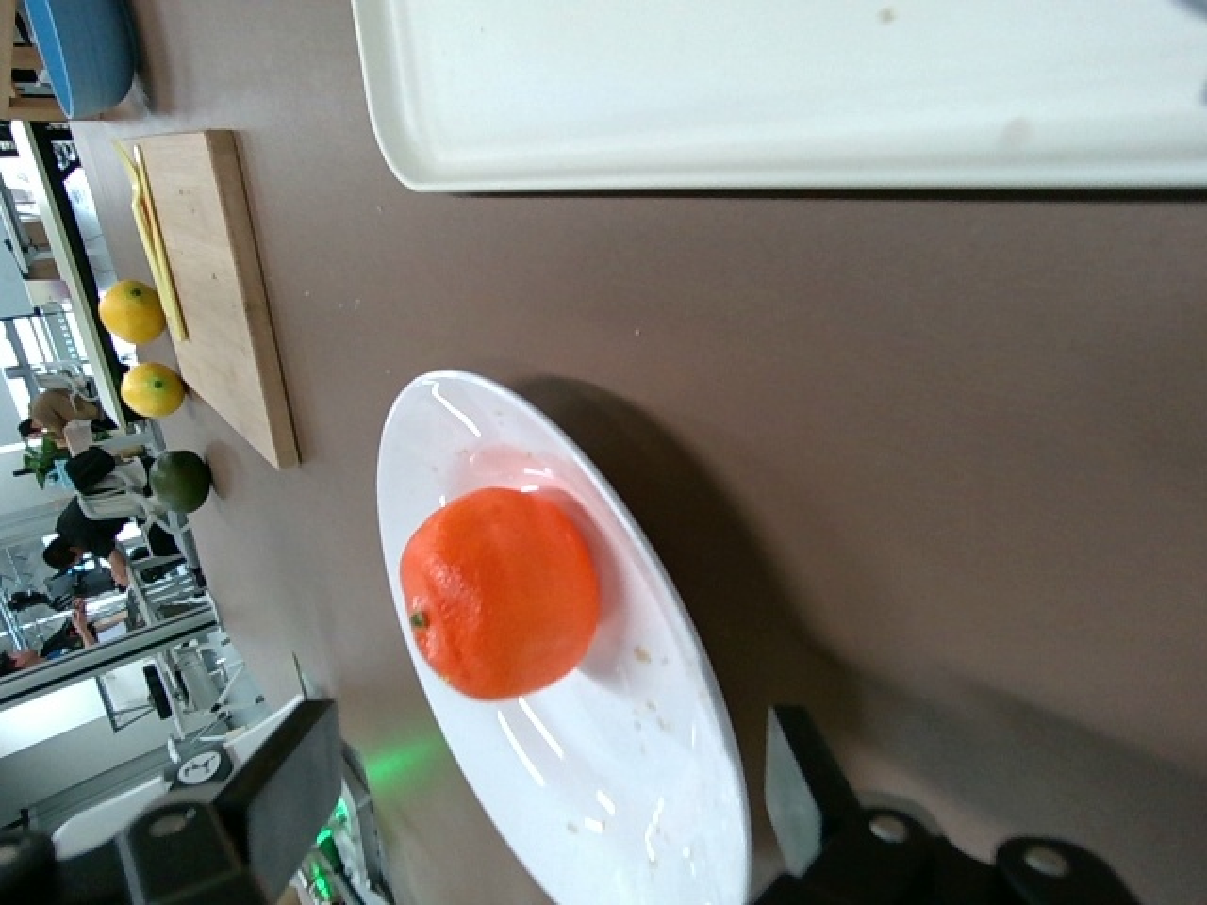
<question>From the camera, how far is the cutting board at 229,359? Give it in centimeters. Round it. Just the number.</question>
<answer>58</answer>
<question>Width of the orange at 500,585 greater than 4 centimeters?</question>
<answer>Yes</answer>
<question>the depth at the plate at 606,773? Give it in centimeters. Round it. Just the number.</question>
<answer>29</answer>
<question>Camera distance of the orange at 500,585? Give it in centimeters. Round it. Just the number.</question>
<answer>22</answer>
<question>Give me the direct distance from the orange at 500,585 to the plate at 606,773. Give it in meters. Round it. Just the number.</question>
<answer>0.11</answer>
